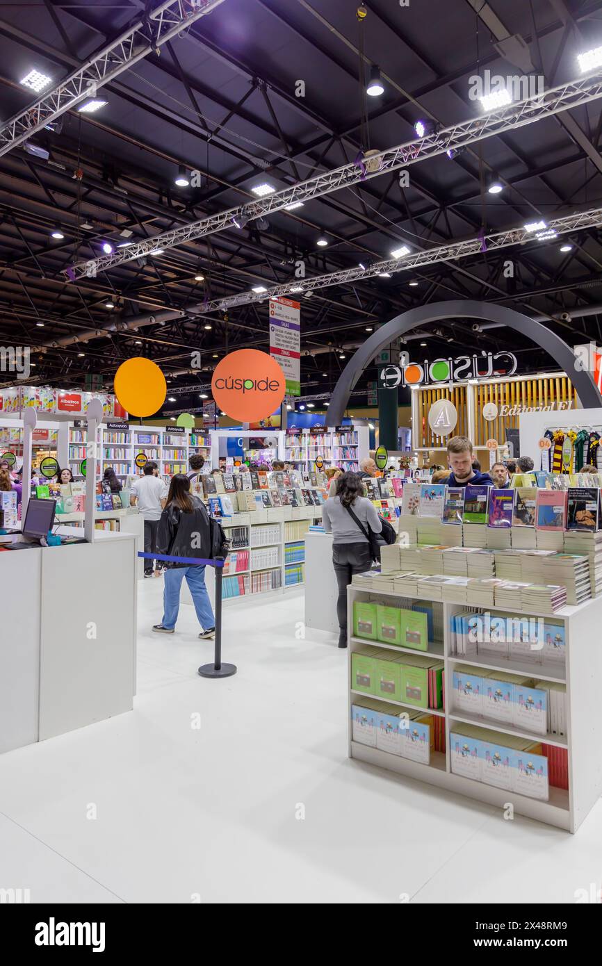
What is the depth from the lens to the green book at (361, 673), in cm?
330.9
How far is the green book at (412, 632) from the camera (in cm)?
316.0
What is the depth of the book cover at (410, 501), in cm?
365.4
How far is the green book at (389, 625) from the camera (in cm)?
325.2
